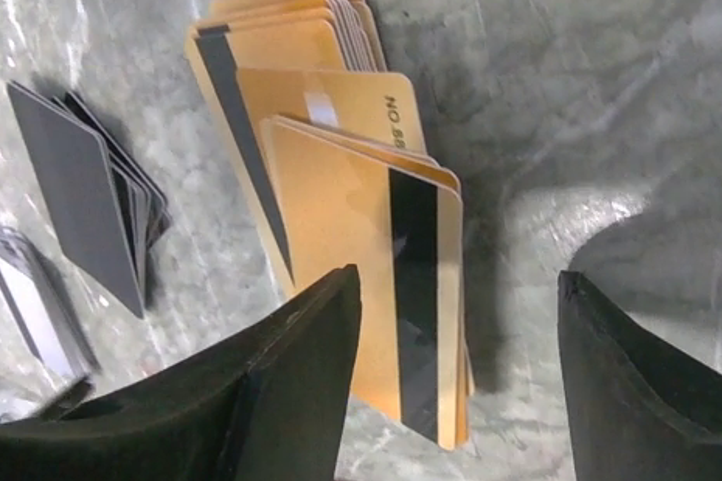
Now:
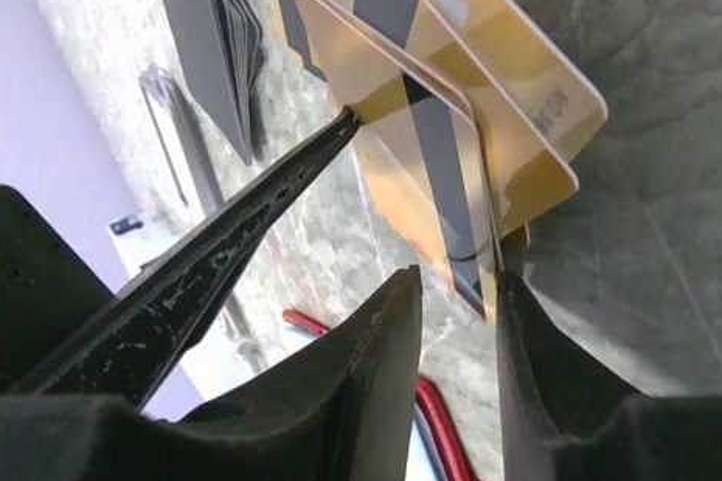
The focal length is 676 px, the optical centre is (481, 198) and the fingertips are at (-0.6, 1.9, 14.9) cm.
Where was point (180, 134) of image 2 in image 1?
[41, 292]
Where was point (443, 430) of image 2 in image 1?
out of view
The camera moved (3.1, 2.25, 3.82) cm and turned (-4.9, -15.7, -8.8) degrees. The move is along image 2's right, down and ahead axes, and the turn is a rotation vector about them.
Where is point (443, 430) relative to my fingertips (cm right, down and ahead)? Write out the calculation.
Same point in image 1: out of view, so can't triangulate
Depth ≈ 23.5 cm
Right of the camera = (x − centre x) × depth ÷ focal length = (443 − 481) × 23.5 ÷ 676 = -1.3 cm
Down from the camera = (y − centre y) × depth ÷ focal length = (430 − 198) × 23.5 ÷ 676 = 8.1 cm
From the fingertips = (right, down, depth) − fingertips = (-1.3, 8.1, 23.5) − (-0.6, 1.9, 14.9) = (-0.7, 6.2, 8.6) cm
If I closed now, would that point be between the fingertips? no
